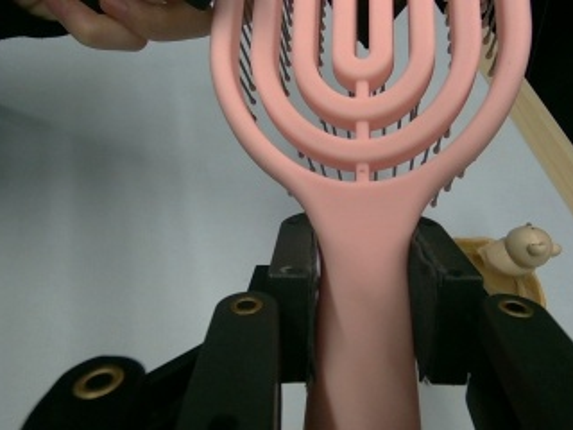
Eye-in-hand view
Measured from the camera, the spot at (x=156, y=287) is 278 millimetres away.
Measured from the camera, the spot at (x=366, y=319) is 78 millimetres away.
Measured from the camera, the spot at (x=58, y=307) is 263 millimetres away.
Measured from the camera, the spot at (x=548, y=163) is 425 millimetres away.
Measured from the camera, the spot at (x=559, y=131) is 453 millimetres away.
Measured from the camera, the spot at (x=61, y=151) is 321 millimetres away.
